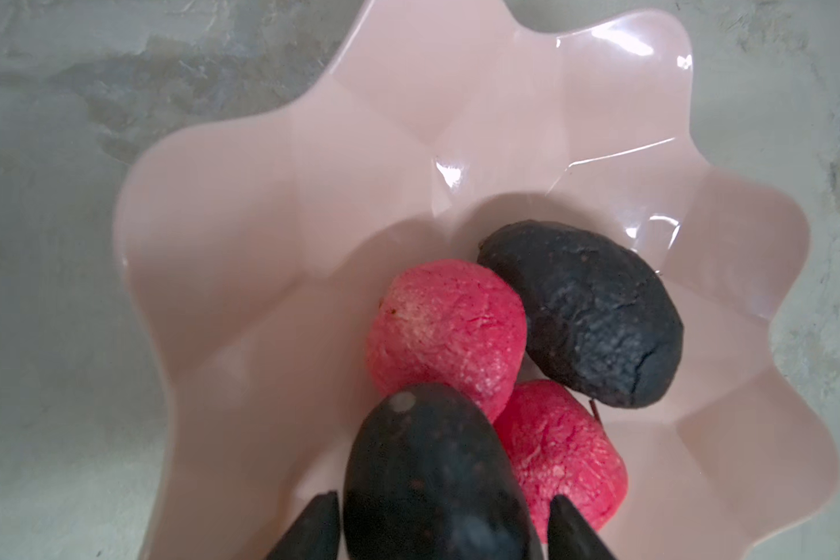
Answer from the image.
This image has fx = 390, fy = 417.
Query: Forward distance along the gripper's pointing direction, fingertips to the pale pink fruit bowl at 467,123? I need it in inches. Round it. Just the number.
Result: 4
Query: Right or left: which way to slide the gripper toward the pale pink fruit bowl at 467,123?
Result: right
